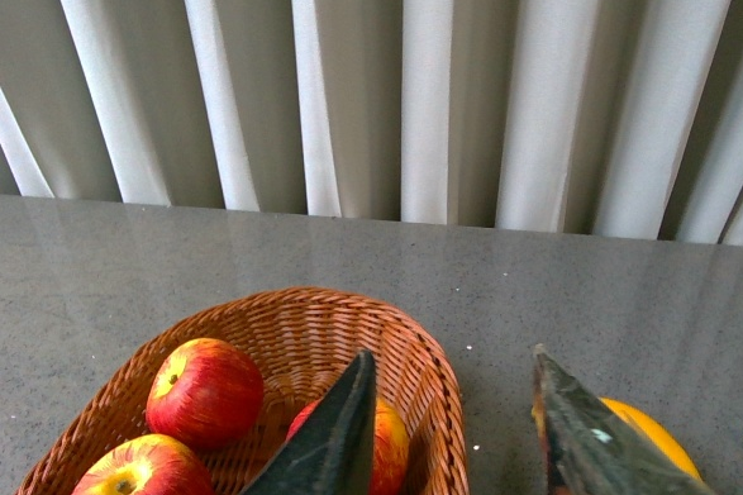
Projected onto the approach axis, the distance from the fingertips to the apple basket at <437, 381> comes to 0.173m.
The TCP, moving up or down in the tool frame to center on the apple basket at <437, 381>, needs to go 0.170m down.
